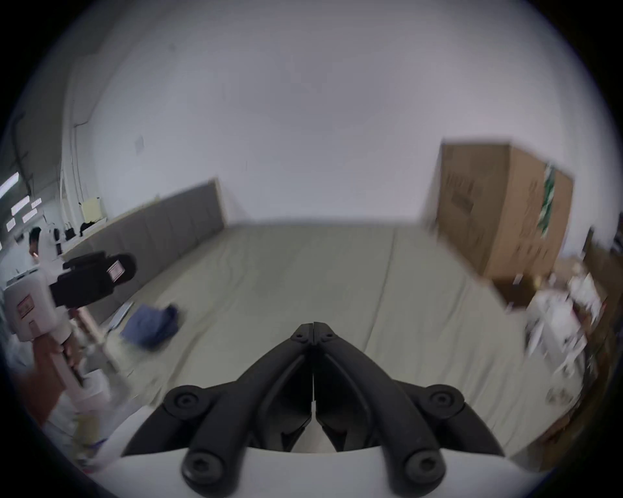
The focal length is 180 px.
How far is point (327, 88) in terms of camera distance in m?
0.78

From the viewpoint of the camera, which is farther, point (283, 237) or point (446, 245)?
point (283, 237)

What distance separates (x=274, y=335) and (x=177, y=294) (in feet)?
1.61

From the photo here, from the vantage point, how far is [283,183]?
113.3 centimetres

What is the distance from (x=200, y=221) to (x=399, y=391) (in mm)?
1297

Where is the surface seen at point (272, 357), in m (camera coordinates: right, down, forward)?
(-0.018, 0.049, 0.074)

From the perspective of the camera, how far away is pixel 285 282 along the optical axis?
0.65 metres

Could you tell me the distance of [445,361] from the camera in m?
0.30

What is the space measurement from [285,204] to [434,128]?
1058mm

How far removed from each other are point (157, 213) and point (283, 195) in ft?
2.57

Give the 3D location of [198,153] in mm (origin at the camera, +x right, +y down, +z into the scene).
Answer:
(-889, -756, 1148)

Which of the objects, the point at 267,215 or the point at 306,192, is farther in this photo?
the point at 267,215

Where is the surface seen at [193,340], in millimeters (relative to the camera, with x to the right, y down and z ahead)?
(-337, 262, 418)

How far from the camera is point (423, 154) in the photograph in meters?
0.84

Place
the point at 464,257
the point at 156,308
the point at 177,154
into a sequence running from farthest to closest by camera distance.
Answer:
the point at 177,154, the point at 464,257, the point at 156,308

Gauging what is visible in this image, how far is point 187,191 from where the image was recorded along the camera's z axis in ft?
3.12

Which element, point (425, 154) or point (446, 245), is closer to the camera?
point (446, 245)

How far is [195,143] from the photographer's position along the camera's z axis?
3.641 ft

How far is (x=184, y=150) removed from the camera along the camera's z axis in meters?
1.16

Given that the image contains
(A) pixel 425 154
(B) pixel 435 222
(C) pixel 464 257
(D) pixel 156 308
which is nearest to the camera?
(D) pixel 156 308

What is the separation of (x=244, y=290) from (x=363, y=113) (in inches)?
41.77

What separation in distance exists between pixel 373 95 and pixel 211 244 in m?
1.30

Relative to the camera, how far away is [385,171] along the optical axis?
95.1 centimetres
